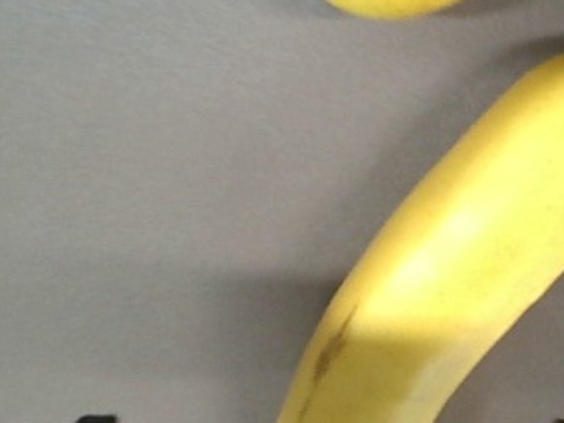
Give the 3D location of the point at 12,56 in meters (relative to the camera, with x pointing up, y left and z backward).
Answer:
(0.041, 0.070, -0.212)

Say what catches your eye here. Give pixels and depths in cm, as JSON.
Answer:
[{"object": "banana", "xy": [437, 304], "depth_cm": 16.7}]

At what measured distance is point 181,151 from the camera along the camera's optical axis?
0.690ft

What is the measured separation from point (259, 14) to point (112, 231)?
0.07 meters

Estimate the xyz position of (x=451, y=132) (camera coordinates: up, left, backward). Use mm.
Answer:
(20, -43, -192)

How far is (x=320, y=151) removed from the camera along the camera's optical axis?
202 mm

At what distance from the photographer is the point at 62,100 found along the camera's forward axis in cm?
21.3

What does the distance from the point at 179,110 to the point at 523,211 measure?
95mm

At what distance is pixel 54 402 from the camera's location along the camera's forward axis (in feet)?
0.81

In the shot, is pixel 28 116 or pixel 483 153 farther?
pixel 28 116

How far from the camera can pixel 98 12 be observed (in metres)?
0.20

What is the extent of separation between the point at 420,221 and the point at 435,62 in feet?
0.14

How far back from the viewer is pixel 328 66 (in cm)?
19.3

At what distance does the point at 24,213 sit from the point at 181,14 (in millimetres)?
75

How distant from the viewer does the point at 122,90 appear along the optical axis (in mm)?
208

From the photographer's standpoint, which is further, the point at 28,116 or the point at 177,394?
the point at 177,394

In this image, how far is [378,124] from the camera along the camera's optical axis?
19.5cm
